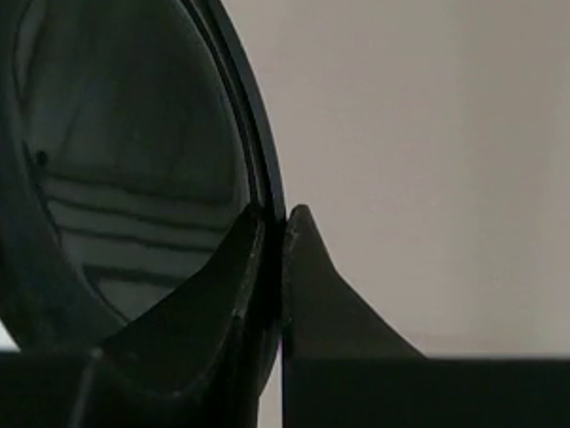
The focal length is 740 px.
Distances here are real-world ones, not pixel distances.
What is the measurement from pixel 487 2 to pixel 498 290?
27.3 cm

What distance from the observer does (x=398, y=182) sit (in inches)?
22.47

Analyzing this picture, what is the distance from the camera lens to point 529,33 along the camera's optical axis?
44.7 cm

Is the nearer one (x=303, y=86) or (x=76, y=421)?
(x=76, y=421)

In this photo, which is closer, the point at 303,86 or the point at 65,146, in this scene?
the point at 65,146

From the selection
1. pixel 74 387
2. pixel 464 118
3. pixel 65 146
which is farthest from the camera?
pixel 464 118

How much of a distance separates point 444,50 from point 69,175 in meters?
0.343

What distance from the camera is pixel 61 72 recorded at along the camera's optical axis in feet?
0.570

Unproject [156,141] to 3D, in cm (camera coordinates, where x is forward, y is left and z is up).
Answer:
(16.3, 2.8, 1.6)

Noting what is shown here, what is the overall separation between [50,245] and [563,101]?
1.244ft

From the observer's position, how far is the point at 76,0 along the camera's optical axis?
6.42 inches

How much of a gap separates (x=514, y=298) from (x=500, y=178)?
0.441 ft

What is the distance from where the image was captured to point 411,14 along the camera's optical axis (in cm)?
46.1

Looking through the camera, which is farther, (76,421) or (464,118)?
(464,118)

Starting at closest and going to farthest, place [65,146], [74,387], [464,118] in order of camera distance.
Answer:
1. [74,387]
2. [65,146]
3. [464,118]

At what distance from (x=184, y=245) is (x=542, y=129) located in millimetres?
389

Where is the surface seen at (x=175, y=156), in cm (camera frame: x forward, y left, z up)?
(16.2, 2.4, 1.3)

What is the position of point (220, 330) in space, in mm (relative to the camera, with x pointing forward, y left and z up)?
(85, 7, -13)

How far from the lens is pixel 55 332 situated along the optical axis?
0.669 ft

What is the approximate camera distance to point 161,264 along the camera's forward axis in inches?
6.83

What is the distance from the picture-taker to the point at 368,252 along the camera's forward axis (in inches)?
25.09

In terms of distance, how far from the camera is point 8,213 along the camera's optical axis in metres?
0.204
